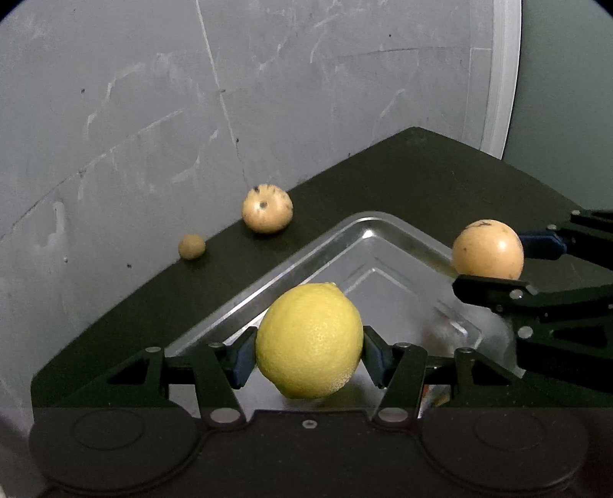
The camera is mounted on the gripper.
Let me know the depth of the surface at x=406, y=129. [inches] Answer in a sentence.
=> The surface at x=406, y=129 appears at a camera distance of 16.5 in.
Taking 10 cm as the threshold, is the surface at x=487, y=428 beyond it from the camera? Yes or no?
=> No
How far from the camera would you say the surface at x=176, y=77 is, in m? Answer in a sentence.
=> From the lens, the surface at x=176, y=77 is about 0.185 m away.
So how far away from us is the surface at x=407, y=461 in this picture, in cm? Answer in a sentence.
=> The surface at x=407, y=461 lies at roughly 4.4 cm from the camera.
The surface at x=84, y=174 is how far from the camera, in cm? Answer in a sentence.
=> From the viewpoint of this photo, the surface at x=84, y=174 is 17.4 cm away.
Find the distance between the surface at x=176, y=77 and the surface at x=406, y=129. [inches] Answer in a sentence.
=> The surface at x=176, y=77 and the surface at x=406, y=129 are 14.3 in apart.
